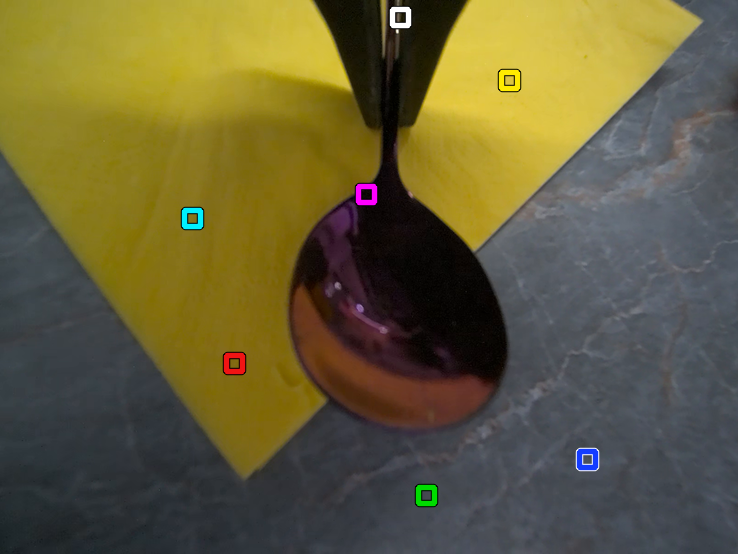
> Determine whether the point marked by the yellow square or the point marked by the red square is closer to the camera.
point marked by the red square
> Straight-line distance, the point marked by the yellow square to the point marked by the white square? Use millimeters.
57
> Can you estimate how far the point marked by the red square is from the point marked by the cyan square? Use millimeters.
35
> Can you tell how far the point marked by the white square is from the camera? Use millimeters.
69
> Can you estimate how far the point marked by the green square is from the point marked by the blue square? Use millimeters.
40
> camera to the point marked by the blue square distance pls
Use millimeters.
68
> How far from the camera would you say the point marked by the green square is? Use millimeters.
64
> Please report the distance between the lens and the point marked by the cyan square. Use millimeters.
80
